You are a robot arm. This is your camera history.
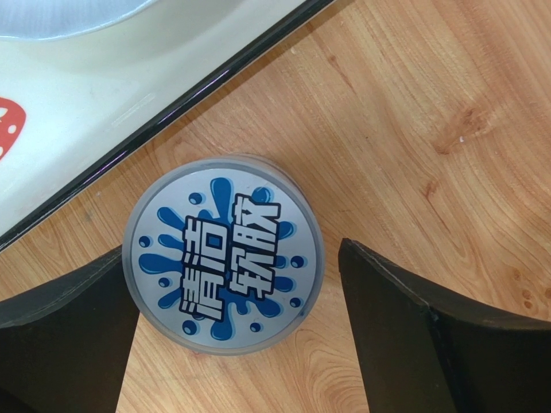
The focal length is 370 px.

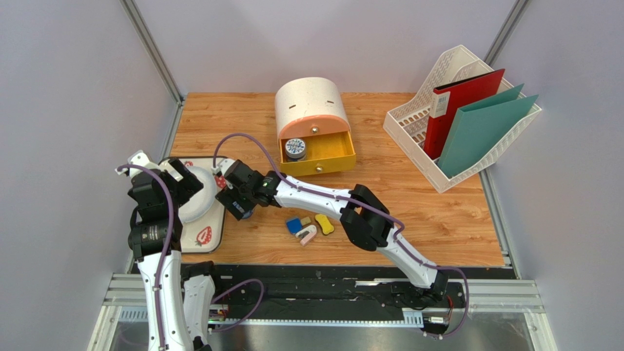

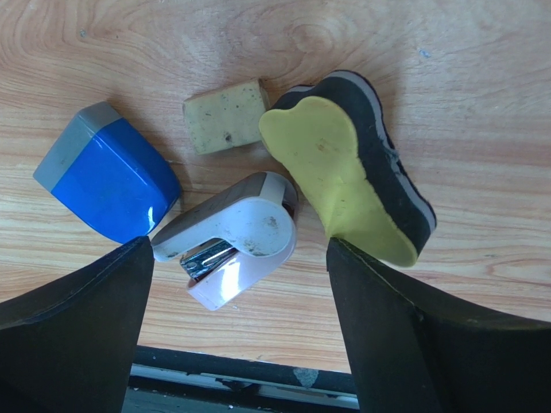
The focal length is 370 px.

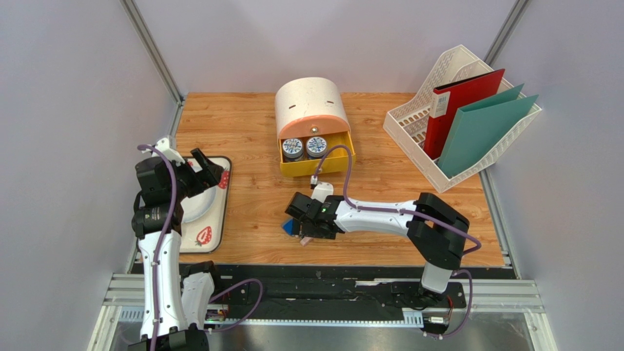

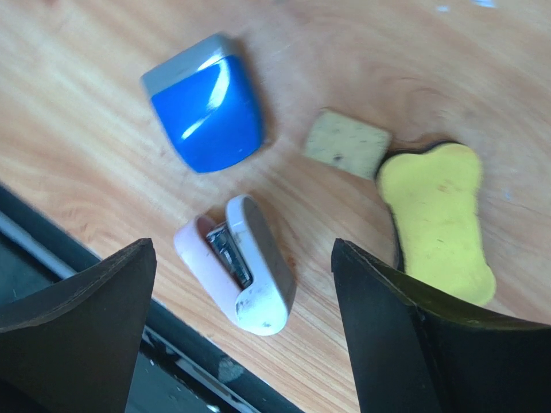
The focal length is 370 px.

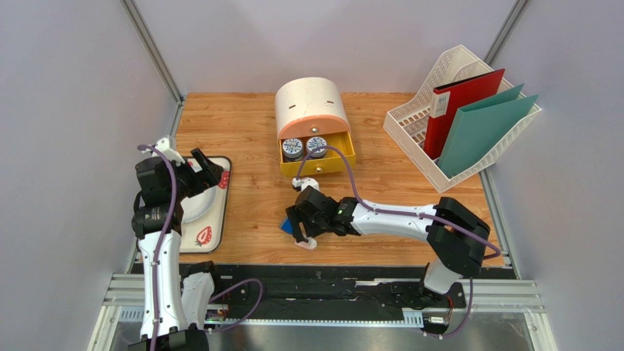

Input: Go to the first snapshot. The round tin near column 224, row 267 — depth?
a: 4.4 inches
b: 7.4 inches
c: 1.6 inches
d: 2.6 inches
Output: a
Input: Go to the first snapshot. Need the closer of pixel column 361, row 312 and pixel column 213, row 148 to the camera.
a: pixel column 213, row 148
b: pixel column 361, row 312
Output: b
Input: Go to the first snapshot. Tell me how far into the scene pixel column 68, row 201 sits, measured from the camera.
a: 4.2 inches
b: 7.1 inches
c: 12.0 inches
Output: b
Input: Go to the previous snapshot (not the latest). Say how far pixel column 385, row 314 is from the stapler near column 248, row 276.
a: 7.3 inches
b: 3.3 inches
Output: b
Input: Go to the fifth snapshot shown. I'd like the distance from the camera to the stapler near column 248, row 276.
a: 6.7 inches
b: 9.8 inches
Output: a
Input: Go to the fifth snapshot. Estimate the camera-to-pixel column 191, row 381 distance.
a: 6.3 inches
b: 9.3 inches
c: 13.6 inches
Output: b
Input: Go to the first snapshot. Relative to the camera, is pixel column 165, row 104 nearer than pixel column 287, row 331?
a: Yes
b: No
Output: b
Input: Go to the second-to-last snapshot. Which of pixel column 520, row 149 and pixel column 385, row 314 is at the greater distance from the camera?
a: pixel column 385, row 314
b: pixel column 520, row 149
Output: b
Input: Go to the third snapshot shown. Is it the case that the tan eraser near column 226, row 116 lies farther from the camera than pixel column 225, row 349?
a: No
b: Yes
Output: a
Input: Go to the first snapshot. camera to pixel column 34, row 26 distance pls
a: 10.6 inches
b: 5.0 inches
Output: b
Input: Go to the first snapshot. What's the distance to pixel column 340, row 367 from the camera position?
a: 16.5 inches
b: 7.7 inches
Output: b
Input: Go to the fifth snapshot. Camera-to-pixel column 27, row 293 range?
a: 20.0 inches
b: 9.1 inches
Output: b
